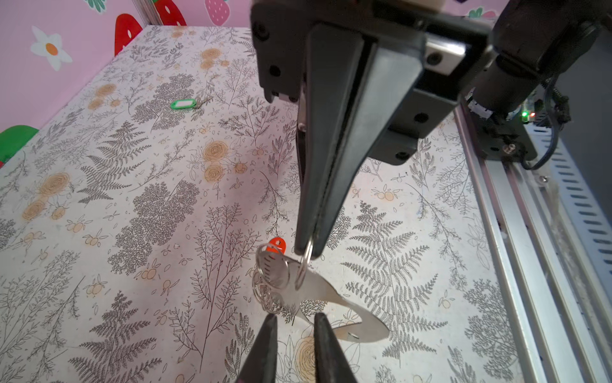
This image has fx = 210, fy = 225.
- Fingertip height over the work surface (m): 0.139
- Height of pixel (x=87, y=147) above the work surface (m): 0.000
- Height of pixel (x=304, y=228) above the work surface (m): 0.170
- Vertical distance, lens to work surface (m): 0.246
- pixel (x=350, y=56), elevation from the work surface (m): 0.202
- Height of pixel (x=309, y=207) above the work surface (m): 0.174
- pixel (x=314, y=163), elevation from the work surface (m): 0.182
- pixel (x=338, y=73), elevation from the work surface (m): 0.199
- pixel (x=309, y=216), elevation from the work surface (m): 0.172
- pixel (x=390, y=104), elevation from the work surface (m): 0.192
